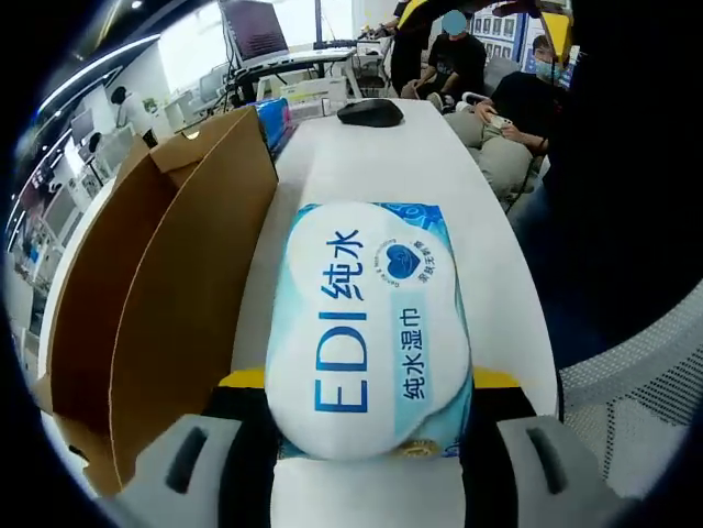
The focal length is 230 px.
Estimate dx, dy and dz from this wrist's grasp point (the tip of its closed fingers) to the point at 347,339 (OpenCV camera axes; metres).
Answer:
(-0.004, -0.025, -0.044)

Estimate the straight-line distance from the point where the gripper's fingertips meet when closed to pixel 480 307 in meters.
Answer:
0.09

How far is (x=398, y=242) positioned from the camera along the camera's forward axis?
10.2 centimetres

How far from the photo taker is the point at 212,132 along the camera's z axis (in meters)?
0.16

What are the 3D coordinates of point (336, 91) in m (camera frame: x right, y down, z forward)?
(-0.050, -0.308, 0.319)

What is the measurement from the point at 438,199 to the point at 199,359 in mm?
224

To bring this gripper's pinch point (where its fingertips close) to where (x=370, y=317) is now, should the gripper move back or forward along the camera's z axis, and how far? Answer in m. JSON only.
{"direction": "back", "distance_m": 0.040}

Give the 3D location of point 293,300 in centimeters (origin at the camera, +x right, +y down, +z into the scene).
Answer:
(-2.8, 1.3, 8.8)

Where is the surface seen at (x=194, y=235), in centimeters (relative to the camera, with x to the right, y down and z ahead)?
(-9.1, -1.7, 9.9)

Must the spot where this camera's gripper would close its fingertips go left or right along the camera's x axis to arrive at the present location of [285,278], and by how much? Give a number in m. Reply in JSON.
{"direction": "left", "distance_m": 0.032}

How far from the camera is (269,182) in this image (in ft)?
0.66

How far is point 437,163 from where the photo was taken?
0.24 meters

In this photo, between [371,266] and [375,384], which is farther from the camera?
[371,266]

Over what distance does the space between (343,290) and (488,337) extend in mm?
107

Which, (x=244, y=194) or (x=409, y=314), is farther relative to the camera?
(x=244, y=194)

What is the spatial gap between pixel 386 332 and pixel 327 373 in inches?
1.00

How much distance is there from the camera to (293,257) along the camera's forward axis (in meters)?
0.10

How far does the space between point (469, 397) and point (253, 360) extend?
0.13 m

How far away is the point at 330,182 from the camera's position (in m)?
0.22

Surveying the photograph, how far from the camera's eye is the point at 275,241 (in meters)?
0.18

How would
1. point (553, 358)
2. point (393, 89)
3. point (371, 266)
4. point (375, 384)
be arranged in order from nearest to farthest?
point (375, 384) < point (371, 266) < point (553, 358) < point (393, 89)

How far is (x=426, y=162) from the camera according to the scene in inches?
9.49

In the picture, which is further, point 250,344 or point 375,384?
point 250,344

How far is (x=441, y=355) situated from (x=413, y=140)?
0.929 feet

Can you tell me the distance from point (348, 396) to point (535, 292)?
0.544ft

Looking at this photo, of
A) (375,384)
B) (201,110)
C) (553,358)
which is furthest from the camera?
(201,110)

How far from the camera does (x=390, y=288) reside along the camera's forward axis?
3.56 inches
